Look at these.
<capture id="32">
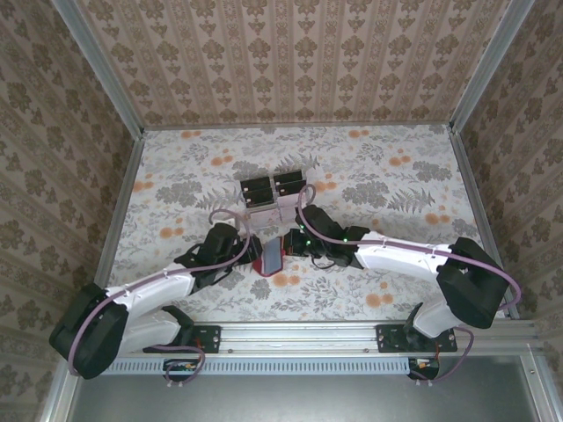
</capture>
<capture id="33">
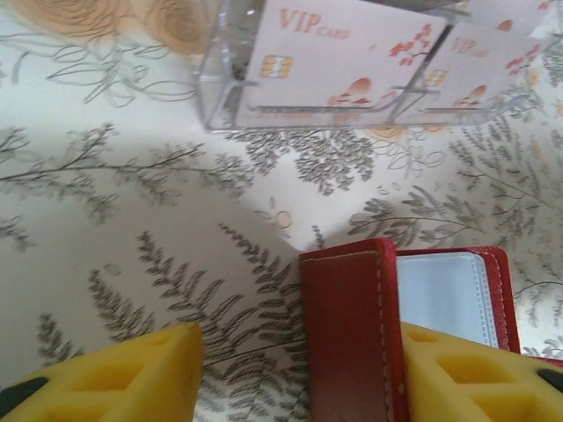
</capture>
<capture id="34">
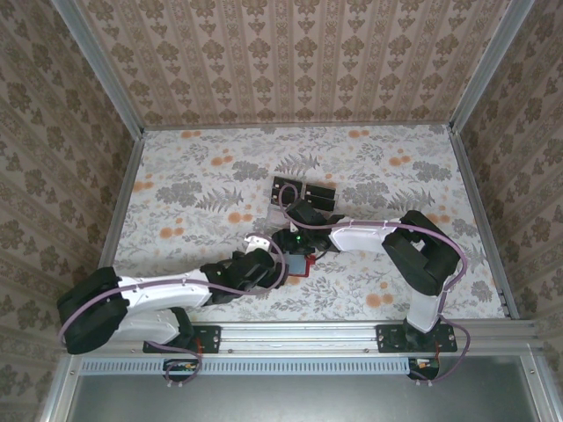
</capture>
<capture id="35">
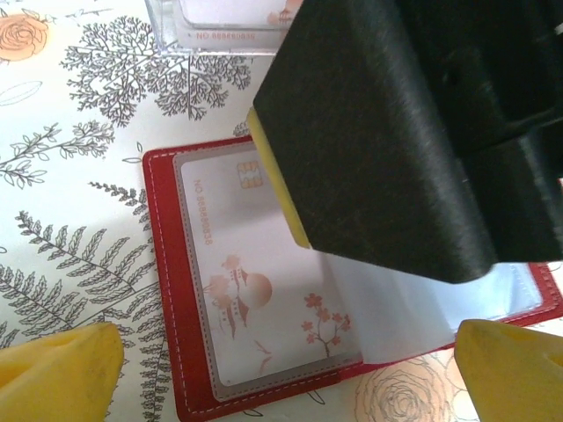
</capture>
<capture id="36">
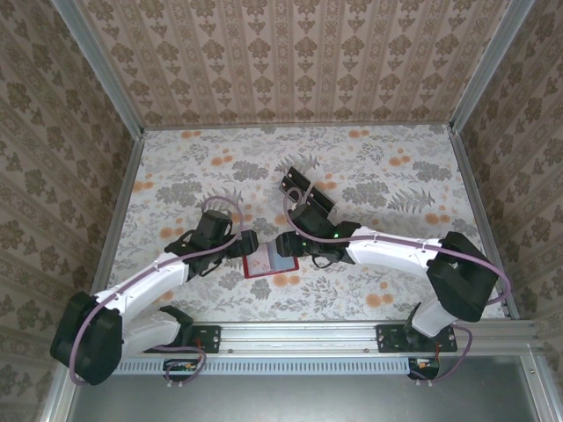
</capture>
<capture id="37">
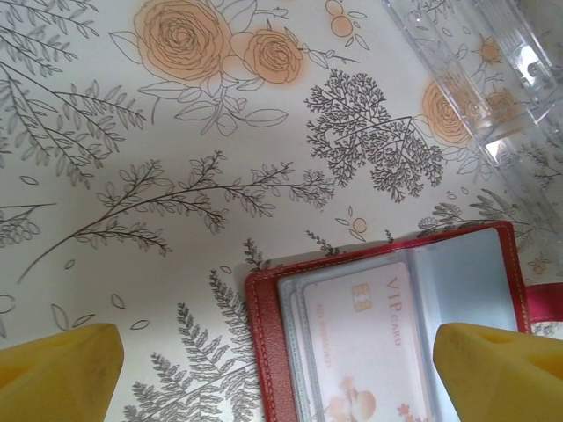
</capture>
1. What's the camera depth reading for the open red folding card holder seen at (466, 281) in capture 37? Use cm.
18.0 centimeters
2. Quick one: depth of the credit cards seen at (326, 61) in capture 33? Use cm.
13.3 centimeters
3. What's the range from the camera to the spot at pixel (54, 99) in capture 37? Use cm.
12.9 centimeters
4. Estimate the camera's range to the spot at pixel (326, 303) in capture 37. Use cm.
15.7 centimeters
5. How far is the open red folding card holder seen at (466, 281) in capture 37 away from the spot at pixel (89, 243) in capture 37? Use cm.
18.0 centimeters
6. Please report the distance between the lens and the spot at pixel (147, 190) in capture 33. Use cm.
12.3 centimeters
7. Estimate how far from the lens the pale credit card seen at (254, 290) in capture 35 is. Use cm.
13.5 centimeters
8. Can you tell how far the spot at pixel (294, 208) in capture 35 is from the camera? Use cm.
7.9 centimeters
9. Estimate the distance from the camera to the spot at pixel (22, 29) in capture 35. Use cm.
15.9 centimeters
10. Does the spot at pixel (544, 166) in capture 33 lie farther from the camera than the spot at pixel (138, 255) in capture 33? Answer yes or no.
yes
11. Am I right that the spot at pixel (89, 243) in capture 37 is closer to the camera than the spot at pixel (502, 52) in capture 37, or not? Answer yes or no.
yes
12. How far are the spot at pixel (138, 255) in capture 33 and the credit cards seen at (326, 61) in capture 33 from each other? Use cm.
10.1 centimeters
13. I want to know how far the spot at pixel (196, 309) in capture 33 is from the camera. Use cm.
12.5 centimeters
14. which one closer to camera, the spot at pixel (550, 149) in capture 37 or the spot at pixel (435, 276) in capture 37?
the spot at pixel (435, 276) in capture 37
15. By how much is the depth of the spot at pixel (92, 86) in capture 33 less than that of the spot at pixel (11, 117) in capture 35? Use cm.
2.7 centimeters
